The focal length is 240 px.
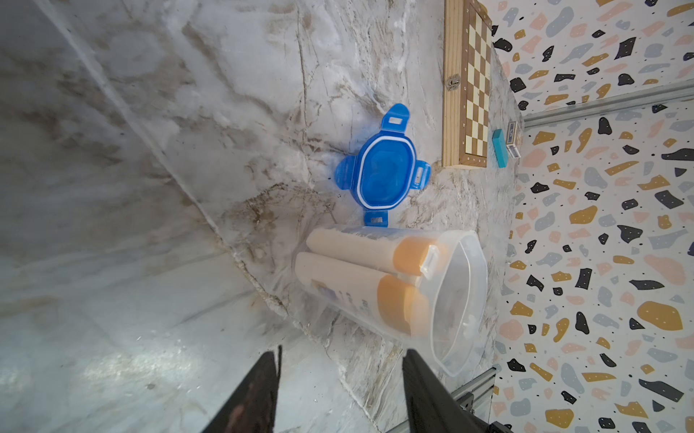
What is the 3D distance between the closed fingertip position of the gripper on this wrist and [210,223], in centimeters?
13.5

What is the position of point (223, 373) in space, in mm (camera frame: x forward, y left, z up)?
(190, 93, -108)

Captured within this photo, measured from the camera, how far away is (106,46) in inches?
5.28

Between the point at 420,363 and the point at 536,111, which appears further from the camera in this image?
the point at 536,111

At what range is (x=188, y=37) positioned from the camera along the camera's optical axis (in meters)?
0.159

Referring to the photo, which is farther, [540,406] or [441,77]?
[540,406]

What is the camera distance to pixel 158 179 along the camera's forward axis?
6.04 inches

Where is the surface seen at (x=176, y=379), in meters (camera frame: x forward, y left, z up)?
(0.168, 0.115, -0.100)

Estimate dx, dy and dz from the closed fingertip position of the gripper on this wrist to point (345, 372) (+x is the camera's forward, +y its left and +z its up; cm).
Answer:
(18.8, -0.3, -10.9)

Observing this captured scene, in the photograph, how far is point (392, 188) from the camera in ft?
0.821

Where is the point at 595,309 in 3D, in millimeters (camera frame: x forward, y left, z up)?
(614, -641, -197)

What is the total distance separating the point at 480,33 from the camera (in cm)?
39.9

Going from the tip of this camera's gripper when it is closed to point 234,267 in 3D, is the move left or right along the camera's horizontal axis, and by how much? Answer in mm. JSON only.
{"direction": "left", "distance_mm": 85}

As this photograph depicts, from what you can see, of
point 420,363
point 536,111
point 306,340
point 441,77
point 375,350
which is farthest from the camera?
point 536,111

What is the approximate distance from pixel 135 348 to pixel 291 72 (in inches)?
8.71

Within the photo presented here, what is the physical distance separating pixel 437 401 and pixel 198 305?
0.552 ft

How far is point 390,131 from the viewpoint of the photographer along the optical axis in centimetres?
24.1

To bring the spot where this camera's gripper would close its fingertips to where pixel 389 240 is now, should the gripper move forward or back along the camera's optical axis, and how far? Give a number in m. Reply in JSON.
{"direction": "forward", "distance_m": 0.066}

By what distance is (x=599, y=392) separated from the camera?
58.9 centimetres

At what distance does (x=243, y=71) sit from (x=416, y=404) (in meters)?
0.217

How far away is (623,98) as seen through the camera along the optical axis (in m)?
0.616

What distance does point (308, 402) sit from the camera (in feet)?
0.819

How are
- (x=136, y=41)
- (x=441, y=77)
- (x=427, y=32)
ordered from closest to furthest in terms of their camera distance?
(x=136, y=41) → (x=427, y=32) → (x=441, y=77)

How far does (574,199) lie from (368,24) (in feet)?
2.454

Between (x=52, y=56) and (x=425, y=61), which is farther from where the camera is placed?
(x=425, y=61)

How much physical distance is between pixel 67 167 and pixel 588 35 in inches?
32.11

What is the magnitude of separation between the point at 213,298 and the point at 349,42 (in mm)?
261
